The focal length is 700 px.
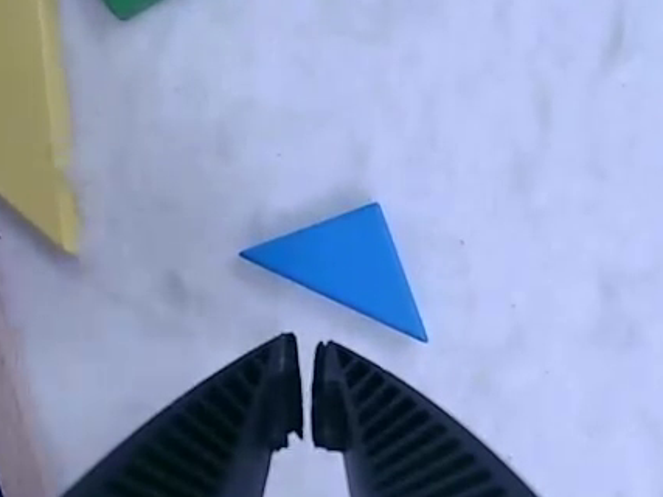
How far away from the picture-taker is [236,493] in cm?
9.9

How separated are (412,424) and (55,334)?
101 millimetres

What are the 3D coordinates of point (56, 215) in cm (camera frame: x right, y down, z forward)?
(-6.4, -0.8, 16.5)

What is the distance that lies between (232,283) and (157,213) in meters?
0.02

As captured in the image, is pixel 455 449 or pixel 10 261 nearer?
pixel 455 449

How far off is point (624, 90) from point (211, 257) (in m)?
0.11

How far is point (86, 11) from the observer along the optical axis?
170 millimetres

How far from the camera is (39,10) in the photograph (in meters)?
0.16

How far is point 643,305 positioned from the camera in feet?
0.54

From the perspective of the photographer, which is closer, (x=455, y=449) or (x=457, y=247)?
(x=455, y=449)

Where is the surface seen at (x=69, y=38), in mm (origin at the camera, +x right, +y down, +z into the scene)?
(-62, -50, 170)

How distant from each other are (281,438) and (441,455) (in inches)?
1.30

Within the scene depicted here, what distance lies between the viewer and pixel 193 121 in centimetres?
16.9

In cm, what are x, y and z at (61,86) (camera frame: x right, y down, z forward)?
(-6.4, -3.8, 16.9)

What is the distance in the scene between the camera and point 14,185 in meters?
0.17

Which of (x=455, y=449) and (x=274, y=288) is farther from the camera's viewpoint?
(x=274, y=288)

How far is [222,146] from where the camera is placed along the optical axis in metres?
0.17

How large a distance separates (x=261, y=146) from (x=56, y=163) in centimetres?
4.8

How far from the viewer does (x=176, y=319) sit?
169mm

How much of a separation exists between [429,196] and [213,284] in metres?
0.06

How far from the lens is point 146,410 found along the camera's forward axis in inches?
6.69
